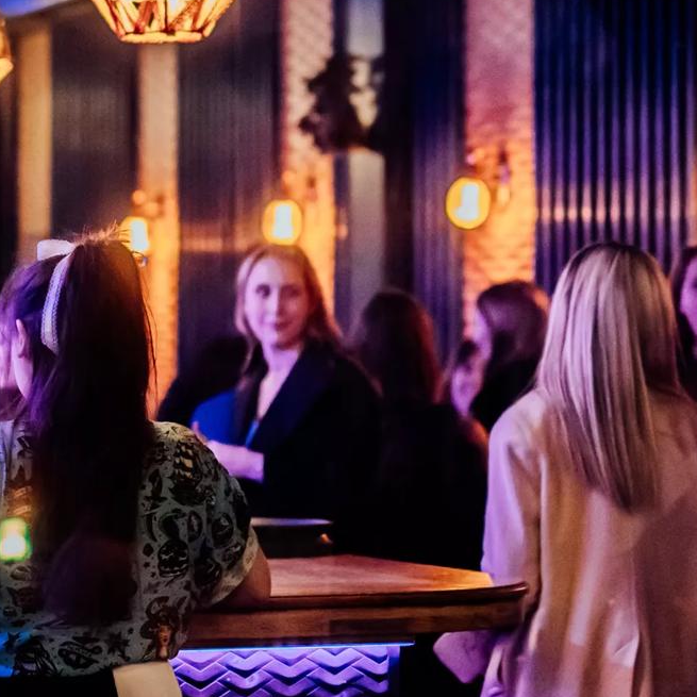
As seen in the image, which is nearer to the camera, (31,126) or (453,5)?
(453,5)

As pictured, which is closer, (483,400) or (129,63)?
(483,400)

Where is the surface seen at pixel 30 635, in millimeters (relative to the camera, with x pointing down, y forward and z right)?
(443, 3133, -491)

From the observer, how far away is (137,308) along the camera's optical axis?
3.18m

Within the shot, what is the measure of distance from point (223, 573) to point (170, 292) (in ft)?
36.3

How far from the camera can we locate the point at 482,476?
5345 millimetres

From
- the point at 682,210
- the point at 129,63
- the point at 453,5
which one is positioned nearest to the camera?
the point at 682,210

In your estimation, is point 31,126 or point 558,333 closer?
point 558,333

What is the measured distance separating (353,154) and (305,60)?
97cm

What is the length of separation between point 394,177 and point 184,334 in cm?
276

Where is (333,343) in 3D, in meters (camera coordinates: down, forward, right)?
(-0.02, 5.73, -0.04)

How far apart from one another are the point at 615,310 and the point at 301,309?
6.72 ft

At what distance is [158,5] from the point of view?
4.71 m

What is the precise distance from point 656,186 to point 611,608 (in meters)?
6.07

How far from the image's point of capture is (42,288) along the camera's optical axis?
10.4 feet

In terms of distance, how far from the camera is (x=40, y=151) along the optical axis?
53.2ft

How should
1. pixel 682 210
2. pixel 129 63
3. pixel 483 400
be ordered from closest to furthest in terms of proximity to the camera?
1. pixel 483 400
2. pixel 682 210
3. pixel 129 63

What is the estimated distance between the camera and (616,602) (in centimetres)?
375

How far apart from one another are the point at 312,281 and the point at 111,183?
31.5 feet

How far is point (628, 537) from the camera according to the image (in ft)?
12.3

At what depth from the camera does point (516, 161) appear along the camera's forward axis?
1089cm

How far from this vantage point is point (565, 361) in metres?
3.77

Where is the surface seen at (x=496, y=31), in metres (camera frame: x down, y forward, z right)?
(-1.73, 11.01, 0.81)
